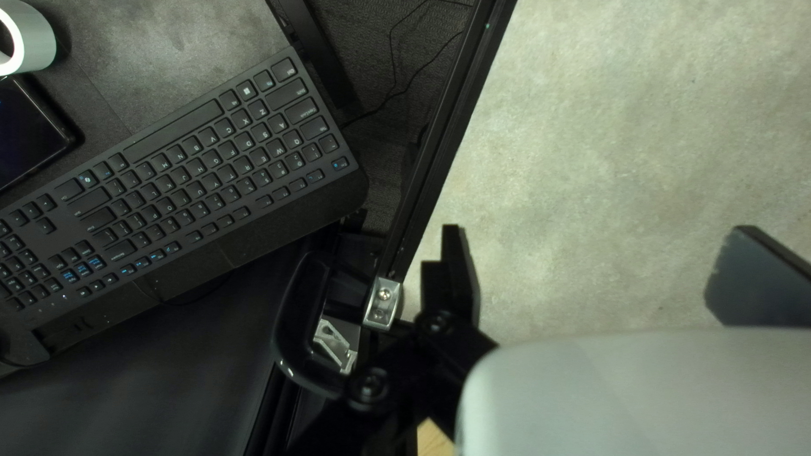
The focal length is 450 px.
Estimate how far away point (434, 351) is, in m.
0.100
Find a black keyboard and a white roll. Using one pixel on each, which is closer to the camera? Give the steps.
Black keyboard: pixel (249, 149), depth ≈ 44.0 cm
White roll: pixel (23, 21), depth ≈ 38.2 cm
Depths: 38.2 < 44.0
Closer to the camera: white roll
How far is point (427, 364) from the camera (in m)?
0.102
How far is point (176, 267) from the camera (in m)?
0.506
